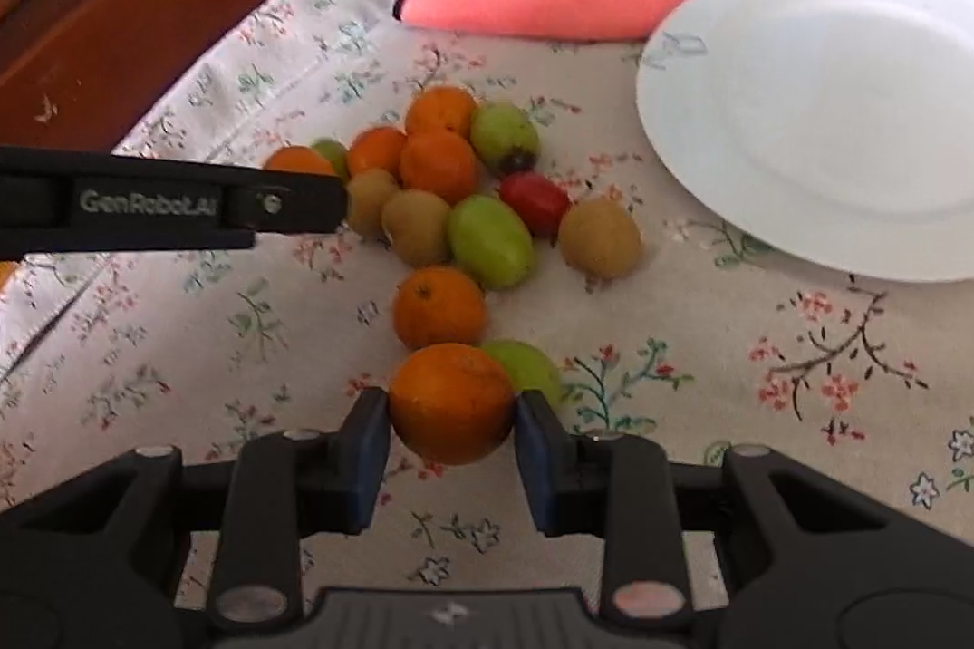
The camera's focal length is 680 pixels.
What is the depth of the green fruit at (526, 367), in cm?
20.3
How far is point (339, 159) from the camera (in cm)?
30.6
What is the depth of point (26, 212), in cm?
10.2
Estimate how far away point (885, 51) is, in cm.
25.1
